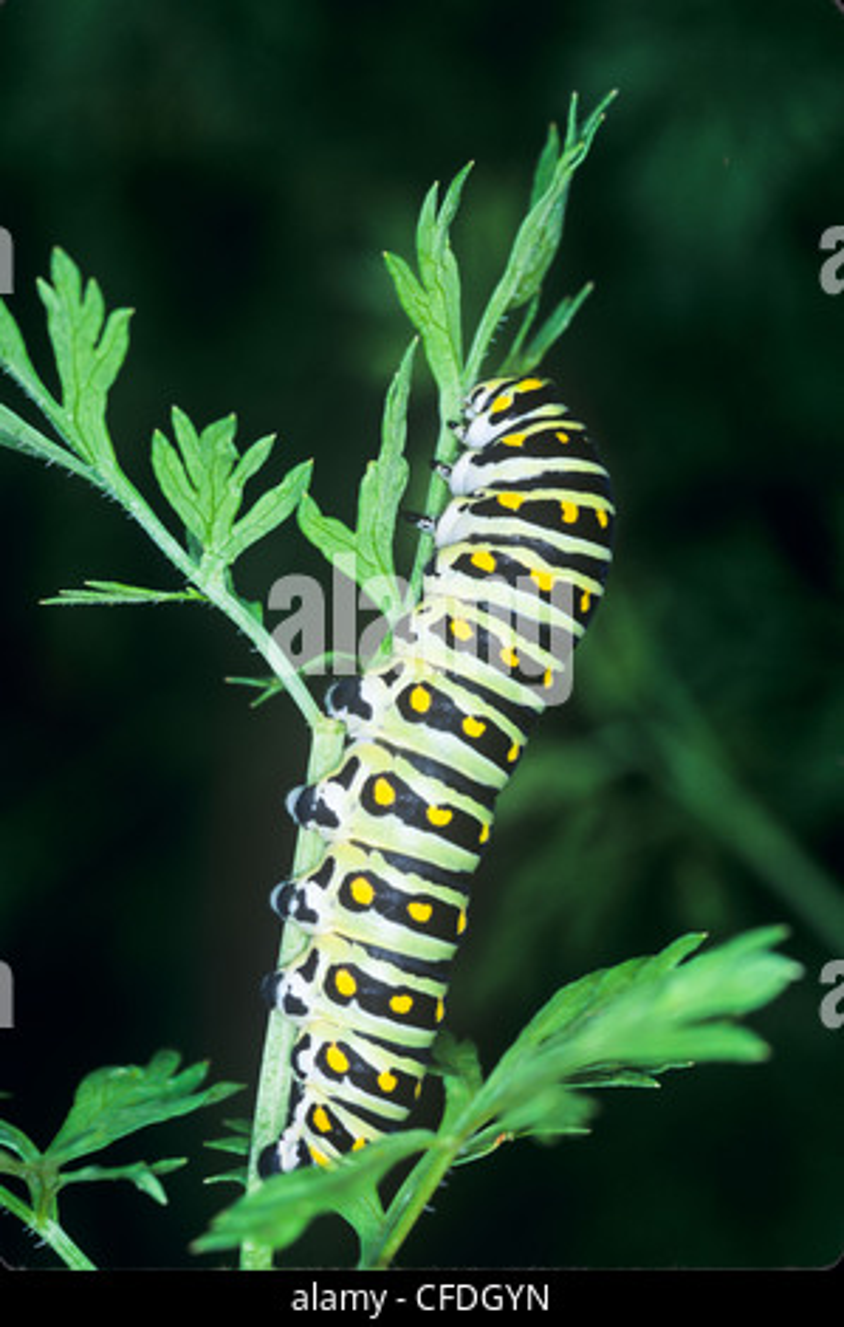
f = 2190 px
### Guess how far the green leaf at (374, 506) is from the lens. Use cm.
11.5 cm

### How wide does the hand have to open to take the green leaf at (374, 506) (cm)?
0.5 cm

